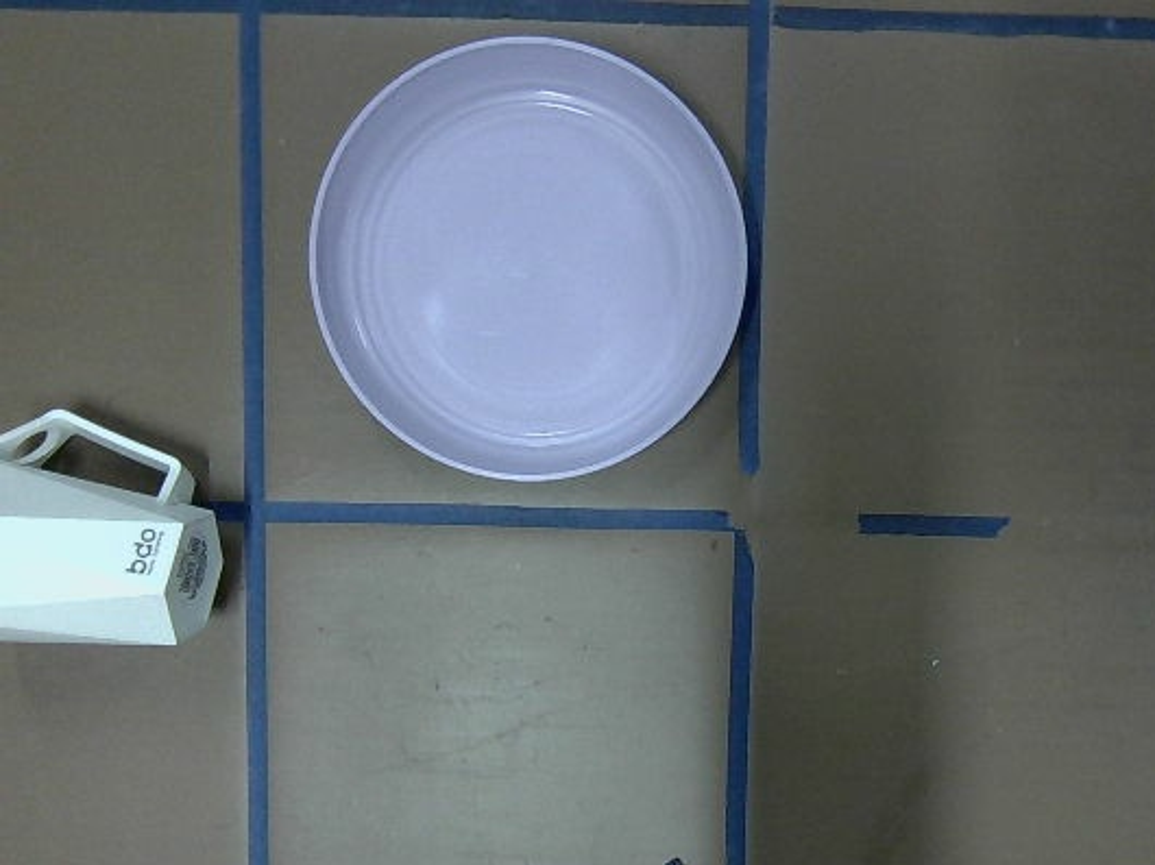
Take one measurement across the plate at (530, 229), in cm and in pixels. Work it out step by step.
Physical span ~ 19.9 cm
Edge pixels: (310, 259), (744, 259)
Span in pixels = 744 - 310 = 434 px
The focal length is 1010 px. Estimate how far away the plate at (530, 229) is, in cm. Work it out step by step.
Distance from the camera = focal length * physical span / span in pixels = 1010 * 19.9 / 434 = 46.3 cm
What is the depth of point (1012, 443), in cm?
49.6
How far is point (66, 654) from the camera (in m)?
0.499
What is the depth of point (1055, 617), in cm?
50.4
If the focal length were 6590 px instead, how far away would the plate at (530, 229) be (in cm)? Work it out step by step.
Distance from the camera = focal length * physical span / span in pixels = 6590 * 19.9 / 434 = 302.2 cm
